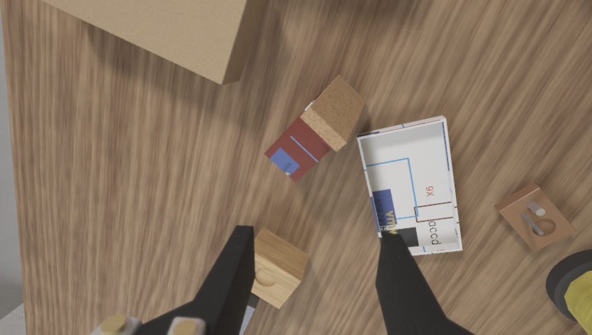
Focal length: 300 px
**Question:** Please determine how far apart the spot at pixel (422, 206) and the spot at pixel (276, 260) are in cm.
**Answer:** 18.0

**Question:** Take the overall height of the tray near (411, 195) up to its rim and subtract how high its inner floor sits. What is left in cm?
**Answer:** 1.2

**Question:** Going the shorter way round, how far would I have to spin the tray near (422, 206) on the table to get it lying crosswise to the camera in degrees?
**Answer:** 74

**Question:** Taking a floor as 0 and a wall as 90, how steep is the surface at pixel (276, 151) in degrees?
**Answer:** 0

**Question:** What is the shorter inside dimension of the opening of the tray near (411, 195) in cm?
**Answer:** 8.1

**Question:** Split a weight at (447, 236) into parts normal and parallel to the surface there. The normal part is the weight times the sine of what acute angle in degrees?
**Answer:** 90

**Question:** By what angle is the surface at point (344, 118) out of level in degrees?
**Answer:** 77

